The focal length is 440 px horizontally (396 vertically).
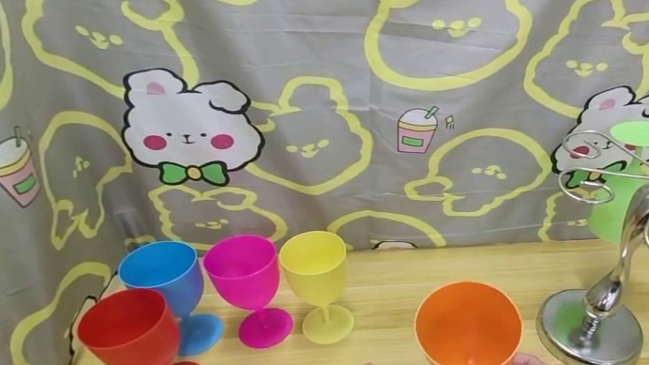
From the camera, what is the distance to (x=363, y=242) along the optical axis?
29.90 inches

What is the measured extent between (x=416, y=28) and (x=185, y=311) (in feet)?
1.585

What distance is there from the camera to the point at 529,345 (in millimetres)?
566

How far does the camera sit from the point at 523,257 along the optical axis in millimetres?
715

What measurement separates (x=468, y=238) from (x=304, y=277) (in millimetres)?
332

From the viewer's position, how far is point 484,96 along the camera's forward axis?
1.888 feet

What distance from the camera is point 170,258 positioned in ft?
1.916

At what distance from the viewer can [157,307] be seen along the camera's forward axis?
51.3 cm

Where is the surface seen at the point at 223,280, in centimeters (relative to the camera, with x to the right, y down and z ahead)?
(-12.2, 13.6, 58.4)

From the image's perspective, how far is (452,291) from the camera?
351 millimetres

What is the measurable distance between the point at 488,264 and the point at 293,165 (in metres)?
0.371

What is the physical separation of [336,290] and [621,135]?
0.426m

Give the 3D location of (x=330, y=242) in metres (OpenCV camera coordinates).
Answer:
(0.008, 0.083, 0.557)

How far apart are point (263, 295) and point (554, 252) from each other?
0.490m

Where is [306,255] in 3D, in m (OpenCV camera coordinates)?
(-0.021, 0.100, 0.557)

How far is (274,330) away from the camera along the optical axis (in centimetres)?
65.1

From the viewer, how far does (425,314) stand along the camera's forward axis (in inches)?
13.77
